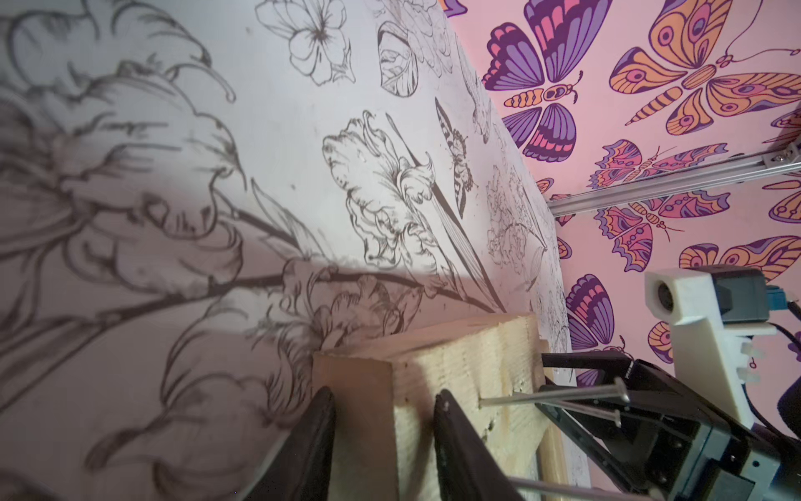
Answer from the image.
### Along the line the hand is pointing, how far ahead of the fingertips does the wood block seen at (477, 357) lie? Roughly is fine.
I'd say 3 cm.

